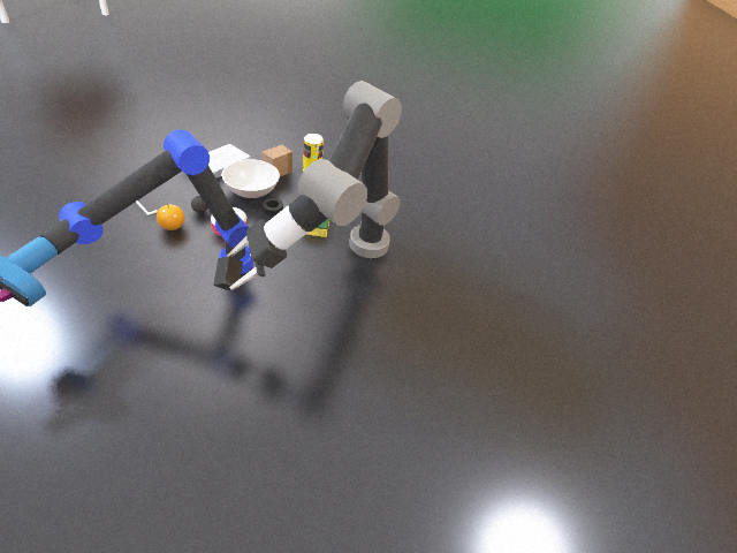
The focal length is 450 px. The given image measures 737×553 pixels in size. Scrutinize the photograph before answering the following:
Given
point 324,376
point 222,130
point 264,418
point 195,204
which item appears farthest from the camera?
point 222,130

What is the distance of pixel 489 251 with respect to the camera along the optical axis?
120.0 cm

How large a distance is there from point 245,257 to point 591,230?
3.222ft

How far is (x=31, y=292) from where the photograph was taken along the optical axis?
73.2 centimetres

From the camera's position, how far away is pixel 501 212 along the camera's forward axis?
1335 mm

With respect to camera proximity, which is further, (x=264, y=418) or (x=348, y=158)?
(x=264, y=418)

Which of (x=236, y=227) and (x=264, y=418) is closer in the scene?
(x=264, y=418)

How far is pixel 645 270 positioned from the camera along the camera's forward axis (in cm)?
123.0

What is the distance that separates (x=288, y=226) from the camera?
733 millimetres

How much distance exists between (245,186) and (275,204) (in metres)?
0.12

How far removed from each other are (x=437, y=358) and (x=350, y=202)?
402 millimetres

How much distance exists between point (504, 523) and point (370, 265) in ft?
1.99

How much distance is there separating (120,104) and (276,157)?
64.9 cm

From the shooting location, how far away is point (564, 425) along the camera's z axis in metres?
0.86

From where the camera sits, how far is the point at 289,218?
0.73 meters

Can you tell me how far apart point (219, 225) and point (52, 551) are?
1.932 feet

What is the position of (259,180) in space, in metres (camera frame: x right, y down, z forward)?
(-0.307, -0.271, 1.279)

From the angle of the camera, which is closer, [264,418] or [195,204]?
[264,418]

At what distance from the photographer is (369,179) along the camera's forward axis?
964mm

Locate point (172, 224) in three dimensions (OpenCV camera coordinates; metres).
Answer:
(-0.463, -0.123, 1.068)

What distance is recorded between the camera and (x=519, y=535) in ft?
2.34

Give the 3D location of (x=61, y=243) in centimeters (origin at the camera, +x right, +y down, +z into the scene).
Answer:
(-54.3, -5.8, 80.2)

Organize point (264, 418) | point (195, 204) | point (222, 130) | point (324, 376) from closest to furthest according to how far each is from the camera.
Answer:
point (264, 418), point (324, 376), point (195, 204), point (222, 130)
